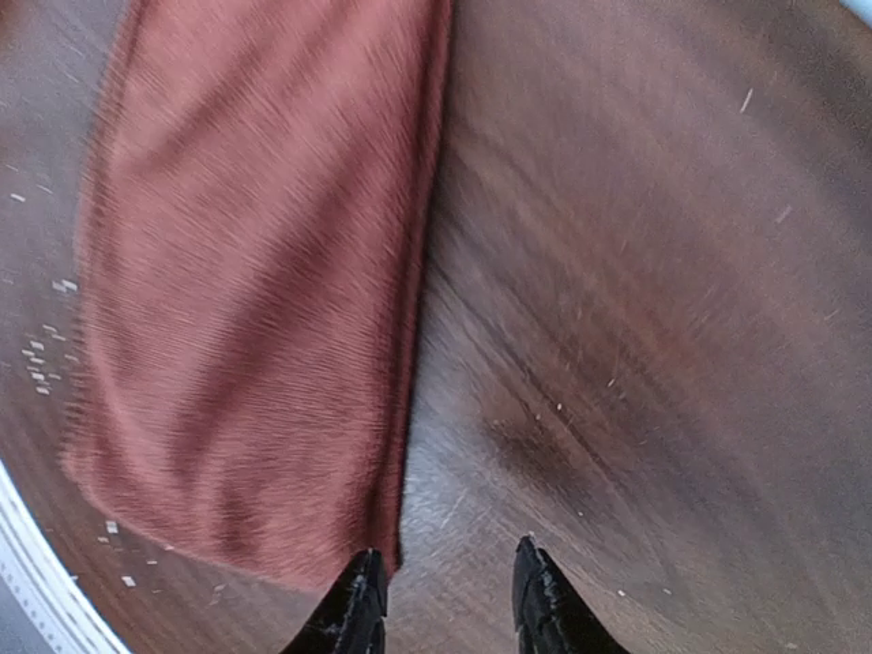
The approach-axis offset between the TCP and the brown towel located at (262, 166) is 0.090 m.
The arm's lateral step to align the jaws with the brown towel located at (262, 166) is 0.063 m left.
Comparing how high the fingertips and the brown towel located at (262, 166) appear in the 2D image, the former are lower.
